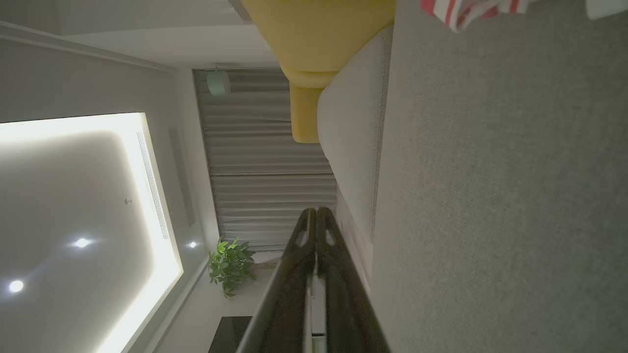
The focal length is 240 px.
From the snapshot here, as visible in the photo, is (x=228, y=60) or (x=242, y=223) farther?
(x=242, y=223)

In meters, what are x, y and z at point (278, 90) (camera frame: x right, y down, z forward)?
(-0.506, -1.501, 3.415)

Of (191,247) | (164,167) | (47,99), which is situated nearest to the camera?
(47,99)

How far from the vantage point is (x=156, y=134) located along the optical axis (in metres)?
2.996

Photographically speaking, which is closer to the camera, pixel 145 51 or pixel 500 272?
pixel 500 272

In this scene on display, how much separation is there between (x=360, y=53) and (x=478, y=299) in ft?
2.210

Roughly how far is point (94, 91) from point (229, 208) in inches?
93.23

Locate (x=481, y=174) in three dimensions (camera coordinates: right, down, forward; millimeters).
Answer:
(115, -15, 165)

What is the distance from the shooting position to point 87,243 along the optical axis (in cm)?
221.0

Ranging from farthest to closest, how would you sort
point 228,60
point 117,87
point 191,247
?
1. point 191,247
2. point 228,60
3. point 117,87

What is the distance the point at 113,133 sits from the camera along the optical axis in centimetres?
249.1

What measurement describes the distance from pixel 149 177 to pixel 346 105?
3.091 m

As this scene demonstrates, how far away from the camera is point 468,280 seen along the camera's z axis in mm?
178

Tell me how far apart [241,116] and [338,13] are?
3309mm

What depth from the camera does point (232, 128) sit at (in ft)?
11.798

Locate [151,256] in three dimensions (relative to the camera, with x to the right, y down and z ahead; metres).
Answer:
(-2.141, 0.786, 3.148)

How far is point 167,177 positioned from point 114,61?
4.730ft

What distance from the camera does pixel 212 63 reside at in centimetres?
292.9

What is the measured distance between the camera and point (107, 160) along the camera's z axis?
2.439 m

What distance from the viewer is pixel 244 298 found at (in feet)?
10.834

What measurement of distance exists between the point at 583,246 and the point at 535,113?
7.1cm

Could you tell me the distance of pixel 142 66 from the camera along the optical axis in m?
2.663

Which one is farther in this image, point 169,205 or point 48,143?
point 169,205
